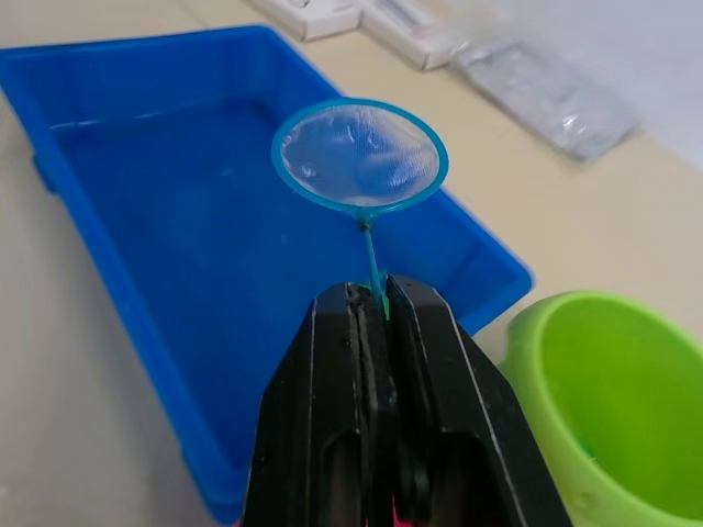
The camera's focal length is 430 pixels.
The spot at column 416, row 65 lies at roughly 531 millimeters from the camera.
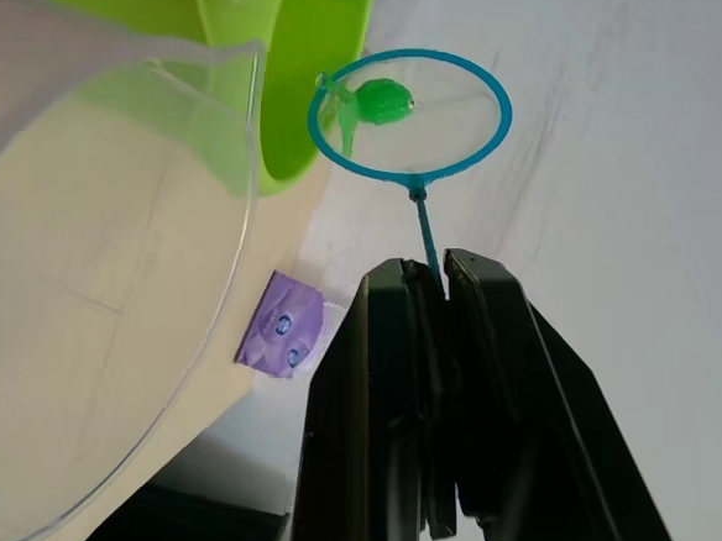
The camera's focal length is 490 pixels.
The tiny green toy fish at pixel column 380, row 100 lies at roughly 182 millimeters from the camera.
